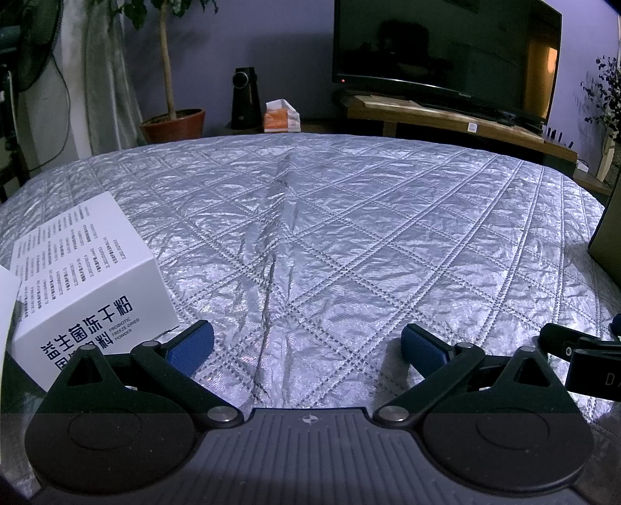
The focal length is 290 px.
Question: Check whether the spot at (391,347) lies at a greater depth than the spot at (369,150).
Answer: nope

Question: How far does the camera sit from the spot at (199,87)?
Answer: 1.201 metres

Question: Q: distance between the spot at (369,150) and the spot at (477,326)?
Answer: 0.338 metres

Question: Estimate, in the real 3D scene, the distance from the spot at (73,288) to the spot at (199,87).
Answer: 1.471 metres

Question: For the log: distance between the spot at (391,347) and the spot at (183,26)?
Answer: 1.640 metres

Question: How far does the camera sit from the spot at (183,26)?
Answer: 0.999 metres

